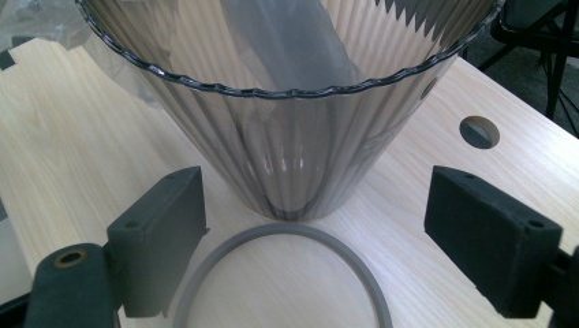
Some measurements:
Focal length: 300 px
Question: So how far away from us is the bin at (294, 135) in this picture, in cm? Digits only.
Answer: 12.9

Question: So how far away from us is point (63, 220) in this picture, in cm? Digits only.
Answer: 34.4

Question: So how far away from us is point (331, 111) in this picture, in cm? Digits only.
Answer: 11.1

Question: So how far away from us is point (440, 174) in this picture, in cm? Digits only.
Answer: 9.2

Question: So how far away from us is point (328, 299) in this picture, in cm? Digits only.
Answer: 30.2

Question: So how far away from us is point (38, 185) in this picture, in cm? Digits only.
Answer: 36.4

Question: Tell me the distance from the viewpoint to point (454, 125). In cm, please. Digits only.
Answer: 38.5

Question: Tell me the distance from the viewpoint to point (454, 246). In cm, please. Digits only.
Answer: 8.8

